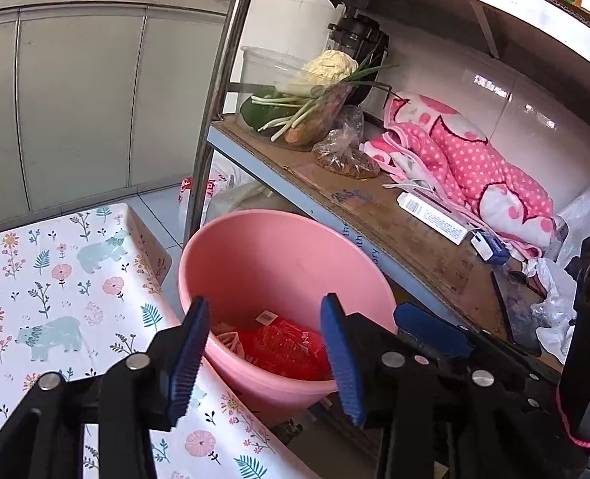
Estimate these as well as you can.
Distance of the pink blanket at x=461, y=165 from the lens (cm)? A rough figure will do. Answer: about 56 centimeters
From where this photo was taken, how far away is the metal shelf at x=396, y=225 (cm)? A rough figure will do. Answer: about 45 centimeters
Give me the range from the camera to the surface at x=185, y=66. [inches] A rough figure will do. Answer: about 36 inches
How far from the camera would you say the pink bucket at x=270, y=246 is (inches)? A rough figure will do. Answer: about 16 inches
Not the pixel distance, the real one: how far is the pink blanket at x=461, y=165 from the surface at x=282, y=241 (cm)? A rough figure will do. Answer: about 42 centimeters
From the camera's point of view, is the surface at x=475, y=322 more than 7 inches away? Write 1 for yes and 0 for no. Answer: 1
